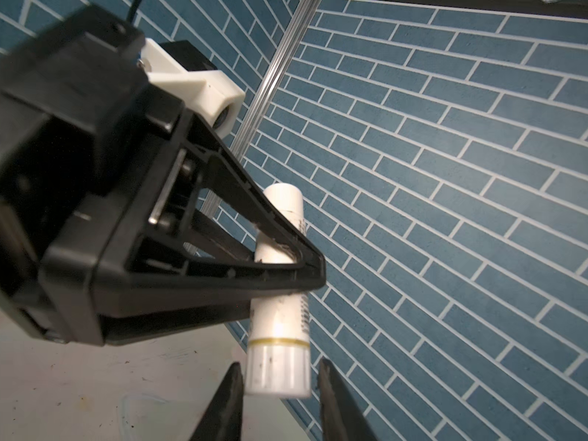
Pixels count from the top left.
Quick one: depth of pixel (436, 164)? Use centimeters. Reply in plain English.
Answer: The distance between the lens and pixel (436, 164) is 50.3 cm.
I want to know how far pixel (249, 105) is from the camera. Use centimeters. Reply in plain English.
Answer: The estimated depth of pixel (249, 105) from the camera is 71.7 cm.
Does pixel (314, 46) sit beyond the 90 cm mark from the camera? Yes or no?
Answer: no
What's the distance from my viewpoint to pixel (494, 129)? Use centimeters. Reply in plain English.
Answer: Pixel (494, 129) appears at a camera distance of 46.9 cm.
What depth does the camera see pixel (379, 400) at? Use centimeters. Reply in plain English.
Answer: Pixel (379, 400) sits 48.2 cm from the camera.
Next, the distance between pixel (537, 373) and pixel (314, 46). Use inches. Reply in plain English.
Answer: Pixel (537, 373) and pixel (314, 46) are 30.7 in apart.
